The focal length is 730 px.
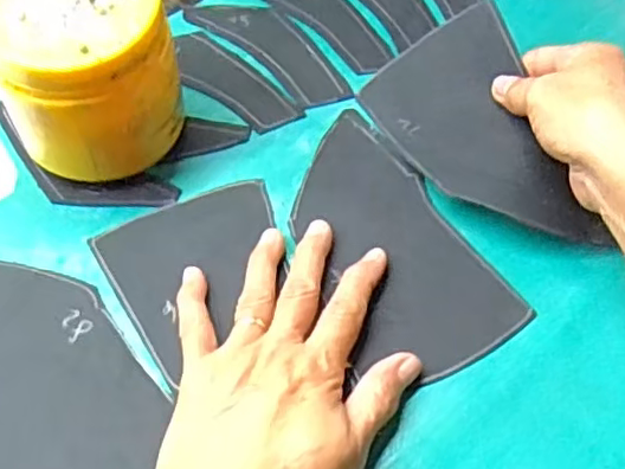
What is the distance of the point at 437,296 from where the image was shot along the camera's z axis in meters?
0.383

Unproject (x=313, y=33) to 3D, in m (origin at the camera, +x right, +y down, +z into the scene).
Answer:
(0.000, -0.134, 0.487)

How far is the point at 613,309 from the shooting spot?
36.7 cm

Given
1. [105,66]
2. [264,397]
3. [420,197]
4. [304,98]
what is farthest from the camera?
[304,98]

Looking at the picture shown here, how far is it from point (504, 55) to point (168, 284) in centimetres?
23.3

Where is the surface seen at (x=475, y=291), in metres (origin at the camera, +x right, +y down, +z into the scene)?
(0.086, 0.030, 0.383)

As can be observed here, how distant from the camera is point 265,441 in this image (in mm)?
300

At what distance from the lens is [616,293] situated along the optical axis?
371 millimetres

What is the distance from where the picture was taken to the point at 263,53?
48.1 centimetres

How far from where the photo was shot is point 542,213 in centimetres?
39.8

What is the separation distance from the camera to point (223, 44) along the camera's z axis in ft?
1.591

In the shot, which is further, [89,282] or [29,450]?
[89,282]

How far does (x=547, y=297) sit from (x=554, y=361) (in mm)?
35

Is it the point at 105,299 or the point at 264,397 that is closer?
the point at 264,397

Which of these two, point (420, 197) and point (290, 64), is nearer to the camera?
point (420, 197)

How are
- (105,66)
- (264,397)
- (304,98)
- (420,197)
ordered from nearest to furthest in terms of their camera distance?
(264,397)
(105,66)
(420,197)
(304,98)

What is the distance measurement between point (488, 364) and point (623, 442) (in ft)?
0.227

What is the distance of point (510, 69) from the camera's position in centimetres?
42.3

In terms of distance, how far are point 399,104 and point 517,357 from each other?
16.8 centimetres

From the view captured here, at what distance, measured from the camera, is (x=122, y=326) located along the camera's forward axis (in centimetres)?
37.1

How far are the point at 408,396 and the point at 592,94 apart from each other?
0.168 meters

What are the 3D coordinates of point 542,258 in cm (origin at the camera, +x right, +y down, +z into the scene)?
(12.3, 1.3, 38.8)

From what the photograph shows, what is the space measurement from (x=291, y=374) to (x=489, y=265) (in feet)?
0.434
